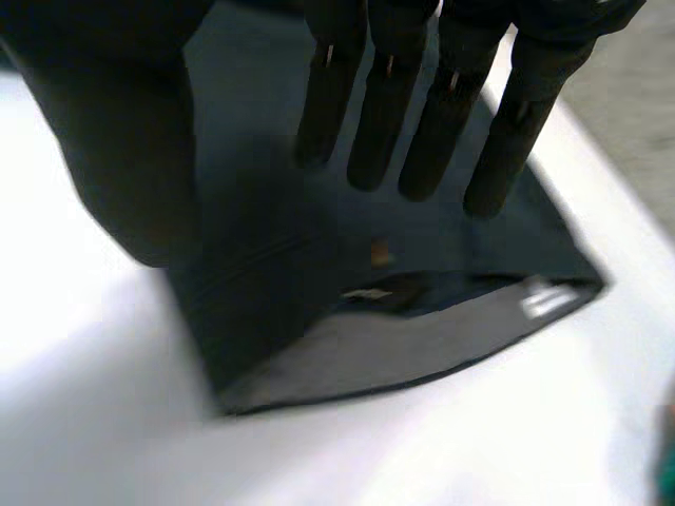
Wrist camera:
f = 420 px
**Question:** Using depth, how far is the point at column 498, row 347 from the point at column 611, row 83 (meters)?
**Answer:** 0.542 m

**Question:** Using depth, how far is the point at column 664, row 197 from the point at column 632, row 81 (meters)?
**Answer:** 0.175 m

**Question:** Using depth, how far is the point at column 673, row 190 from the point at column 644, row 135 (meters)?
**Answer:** 0.088 m

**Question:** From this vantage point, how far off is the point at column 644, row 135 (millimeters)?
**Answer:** 598 mm

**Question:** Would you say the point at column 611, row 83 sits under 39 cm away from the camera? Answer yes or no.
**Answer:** No

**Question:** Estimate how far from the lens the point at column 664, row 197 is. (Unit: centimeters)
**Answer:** 59.9 cm

